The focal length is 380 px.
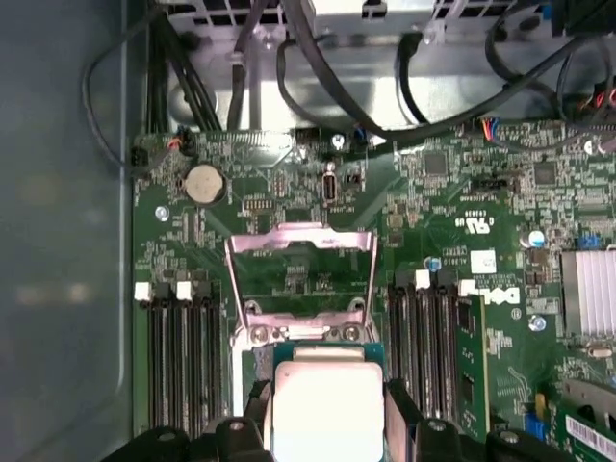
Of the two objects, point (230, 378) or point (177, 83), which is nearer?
point (230, 378)

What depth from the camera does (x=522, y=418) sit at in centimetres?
19.7

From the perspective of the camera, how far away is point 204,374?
19.9 cm

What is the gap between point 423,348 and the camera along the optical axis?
196 mm

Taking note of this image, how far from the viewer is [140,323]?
0.20m

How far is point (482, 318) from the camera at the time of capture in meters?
0.17

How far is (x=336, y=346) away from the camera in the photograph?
15.6 cm

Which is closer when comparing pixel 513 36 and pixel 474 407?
pixel 474 407

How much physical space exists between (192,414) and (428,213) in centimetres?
16.3

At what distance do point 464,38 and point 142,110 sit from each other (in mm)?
195

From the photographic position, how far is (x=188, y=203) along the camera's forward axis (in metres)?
0.21

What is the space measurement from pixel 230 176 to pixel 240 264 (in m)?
0.05

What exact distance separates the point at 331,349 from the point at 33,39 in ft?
0.54

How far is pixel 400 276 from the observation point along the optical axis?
185 millimetres

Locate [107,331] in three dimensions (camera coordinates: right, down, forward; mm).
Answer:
(-97, 46, 183)

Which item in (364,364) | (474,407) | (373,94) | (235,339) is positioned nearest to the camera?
(364,364)

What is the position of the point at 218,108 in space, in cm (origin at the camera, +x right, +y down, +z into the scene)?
(-5.2, -7.6, 22.7)

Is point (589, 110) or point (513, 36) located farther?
point (513, 36)

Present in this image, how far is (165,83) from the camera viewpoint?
22.7cm

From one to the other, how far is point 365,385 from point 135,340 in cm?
12.4

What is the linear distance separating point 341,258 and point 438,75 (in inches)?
4.85

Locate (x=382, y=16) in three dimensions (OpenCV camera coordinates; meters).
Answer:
(0.026, -0.075, 0.129)

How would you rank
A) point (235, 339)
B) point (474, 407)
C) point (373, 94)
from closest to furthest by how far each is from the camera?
1. point (474, 407)
2. point (235, 339)
3. point (373, 94)
